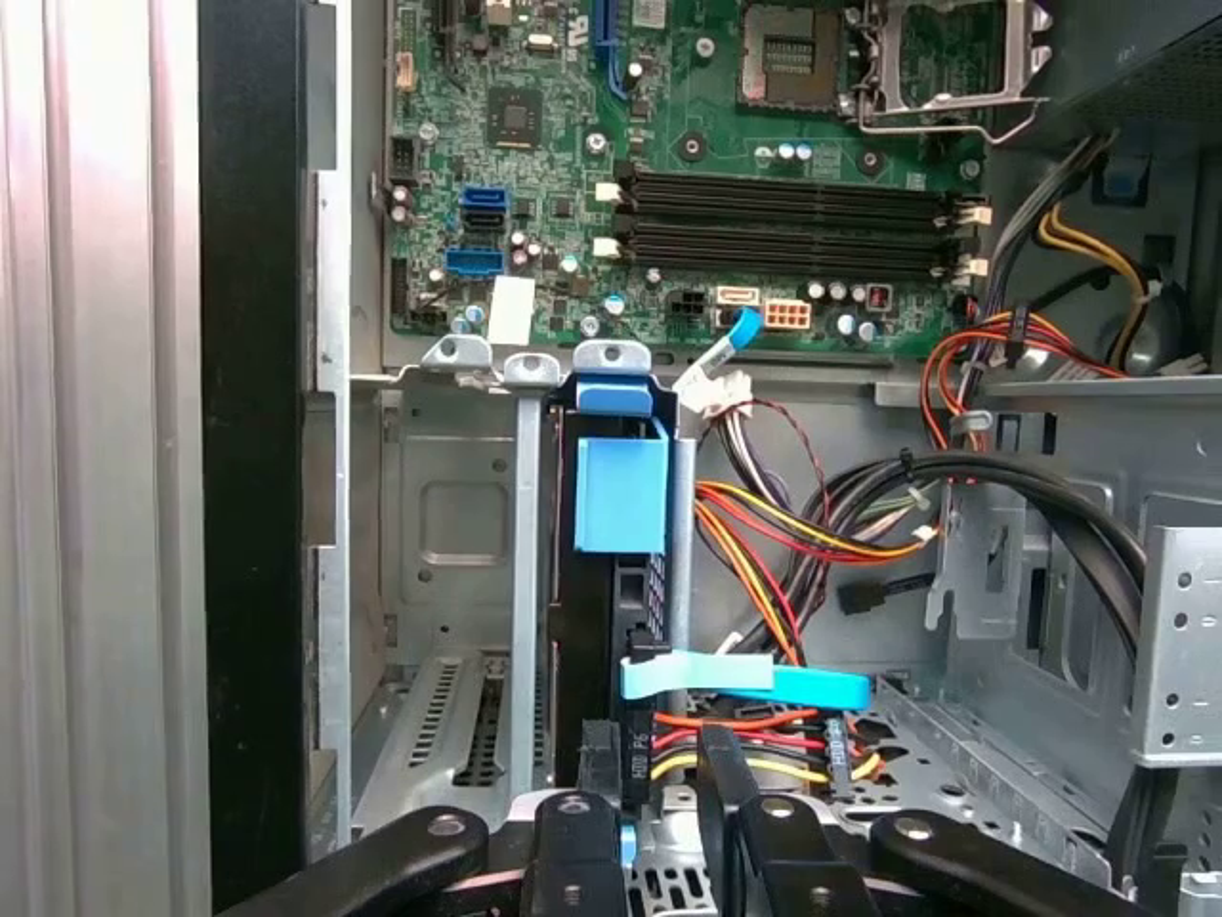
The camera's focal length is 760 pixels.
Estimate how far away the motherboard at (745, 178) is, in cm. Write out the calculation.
Real size ~ 24.3 cm
Edge pixels: (388, 178), (980, 178)
Size in the image = 980 - 388 = 592 px
Distance from the camera = focal length * real size / size in the image = 760 * 24.3 / 592 = 31.2 cm
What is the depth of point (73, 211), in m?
0.302
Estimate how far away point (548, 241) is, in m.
0.302
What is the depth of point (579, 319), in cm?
30.7
